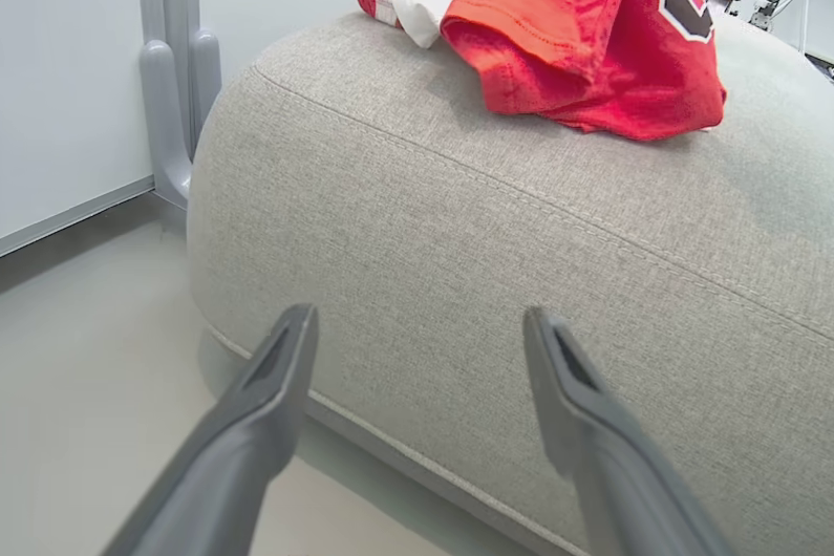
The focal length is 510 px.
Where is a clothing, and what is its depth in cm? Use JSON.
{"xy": [573, 27], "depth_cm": 27.3}
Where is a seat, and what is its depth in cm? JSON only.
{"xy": [625, 300], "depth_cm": 26.5}
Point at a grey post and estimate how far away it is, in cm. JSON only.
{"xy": [173, 70], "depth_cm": 57.4}
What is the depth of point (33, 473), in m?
0.415
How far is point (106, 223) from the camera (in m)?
0.660
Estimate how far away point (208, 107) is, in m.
0.649
